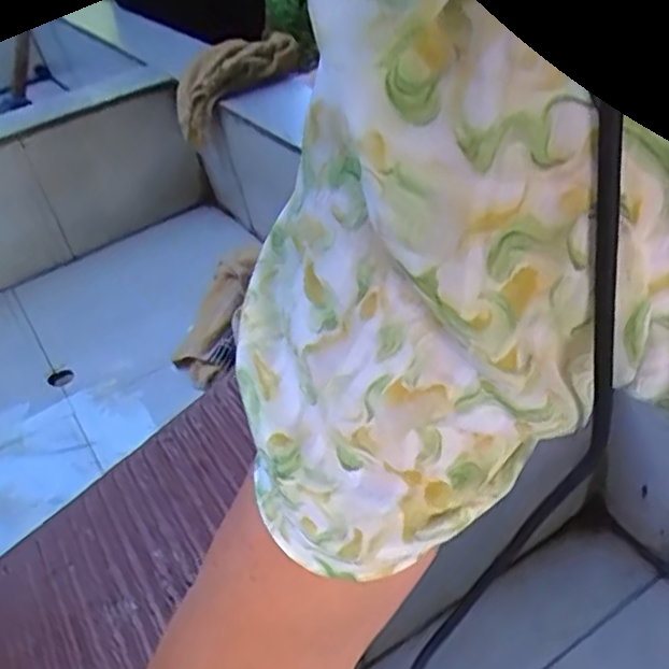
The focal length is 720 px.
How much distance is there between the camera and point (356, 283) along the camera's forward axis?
20.1 cm

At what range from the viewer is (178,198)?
101.3 centimetres

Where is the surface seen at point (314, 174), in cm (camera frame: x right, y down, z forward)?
(-0.6, -4.5, 20.4)

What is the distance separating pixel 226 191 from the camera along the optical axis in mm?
883

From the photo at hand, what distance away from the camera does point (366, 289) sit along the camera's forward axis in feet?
0.659

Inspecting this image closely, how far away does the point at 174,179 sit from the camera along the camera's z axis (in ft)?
3.273

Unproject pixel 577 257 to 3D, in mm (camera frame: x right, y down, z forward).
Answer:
(60, -19, 177)

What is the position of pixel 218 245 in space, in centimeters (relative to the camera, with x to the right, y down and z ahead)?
(-17.8, -13.7, 110.4)

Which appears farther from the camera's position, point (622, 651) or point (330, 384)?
point (622, 651)

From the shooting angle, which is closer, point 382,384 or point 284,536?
point 382,384

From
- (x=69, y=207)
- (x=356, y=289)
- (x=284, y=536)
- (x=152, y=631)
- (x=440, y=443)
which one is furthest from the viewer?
(x=69, y=207)

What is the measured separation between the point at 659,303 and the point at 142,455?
1.350 ft

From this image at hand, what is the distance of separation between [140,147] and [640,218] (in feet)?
2.794

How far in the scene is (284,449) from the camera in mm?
236

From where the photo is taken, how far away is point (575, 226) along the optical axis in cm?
17.2

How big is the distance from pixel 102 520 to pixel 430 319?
376 mm

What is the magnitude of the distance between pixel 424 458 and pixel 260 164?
0.652 meters

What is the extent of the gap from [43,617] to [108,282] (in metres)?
0.568

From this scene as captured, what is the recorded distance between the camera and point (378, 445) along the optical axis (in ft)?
0.728

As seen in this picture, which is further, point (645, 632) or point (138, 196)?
point (138, 196)

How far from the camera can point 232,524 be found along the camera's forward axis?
0.279 m

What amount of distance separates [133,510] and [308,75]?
21.23 inches

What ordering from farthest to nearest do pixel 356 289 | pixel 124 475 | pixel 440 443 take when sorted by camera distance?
pixel 124 475
pixel 440 443
pixel 356 289
